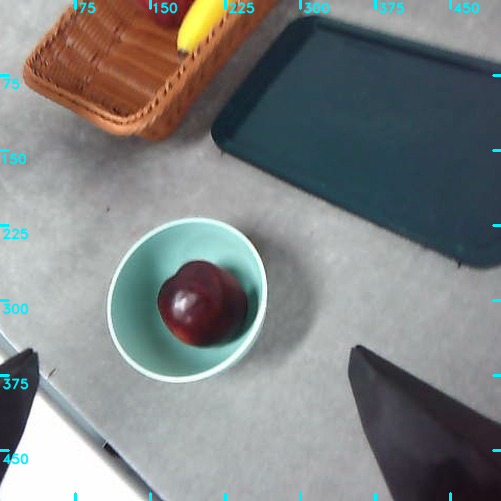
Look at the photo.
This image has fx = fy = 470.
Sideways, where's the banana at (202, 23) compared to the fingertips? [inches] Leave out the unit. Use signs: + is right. +0.3
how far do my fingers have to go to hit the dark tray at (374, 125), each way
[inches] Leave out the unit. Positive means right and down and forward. +5.8, -1.0, +11.5
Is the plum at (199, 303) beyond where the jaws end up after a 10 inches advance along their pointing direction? no
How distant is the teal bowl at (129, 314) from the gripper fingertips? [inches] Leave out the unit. 9.9
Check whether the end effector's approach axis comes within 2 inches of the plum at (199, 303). no
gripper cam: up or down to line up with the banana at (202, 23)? up
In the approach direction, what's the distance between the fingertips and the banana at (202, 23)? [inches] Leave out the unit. 14.9
